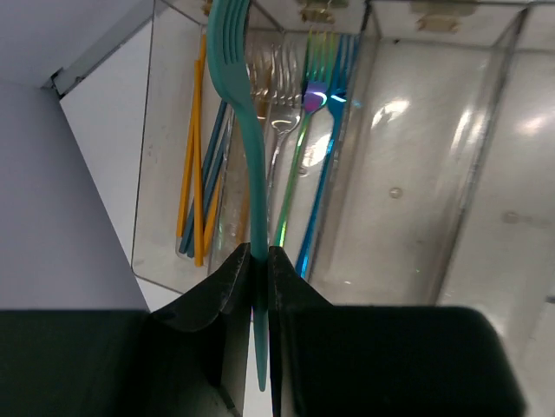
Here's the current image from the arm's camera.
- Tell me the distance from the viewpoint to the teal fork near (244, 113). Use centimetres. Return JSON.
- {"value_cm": 10.5}
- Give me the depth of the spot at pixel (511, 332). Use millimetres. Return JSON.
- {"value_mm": 242}
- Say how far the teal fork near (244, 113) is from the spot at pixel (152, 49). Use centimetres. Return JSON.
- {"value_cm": 26.8}
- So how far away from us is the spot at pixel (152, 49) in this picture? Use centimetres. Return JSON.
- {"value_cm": 31.8}
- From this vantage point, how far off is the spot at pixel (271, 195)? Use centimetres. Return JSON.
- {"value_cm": 29.6}
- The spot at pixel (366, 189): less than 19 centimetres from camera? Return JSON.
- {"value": false}
